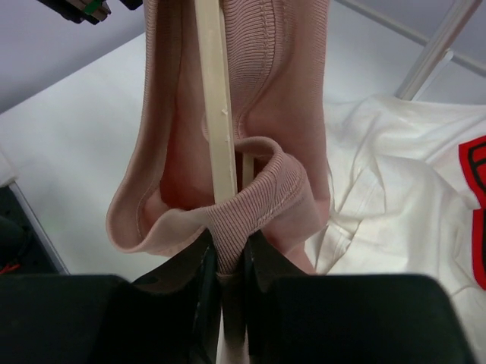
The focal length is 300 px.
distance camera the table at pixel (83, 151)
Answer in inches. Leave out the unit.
19.2
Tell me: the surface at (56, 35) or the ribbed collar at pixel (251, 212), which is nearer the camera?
ribbed collar at pixel (251, 212)
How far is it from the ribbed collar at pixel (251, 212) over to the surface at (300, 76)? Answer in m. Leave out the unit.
0.065
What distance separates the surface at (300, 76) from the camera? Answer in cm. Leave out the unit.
13.2
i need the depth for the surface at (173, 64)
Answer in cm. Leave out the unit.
13.6
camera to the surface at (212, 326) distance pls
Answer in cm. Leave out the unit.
9.7
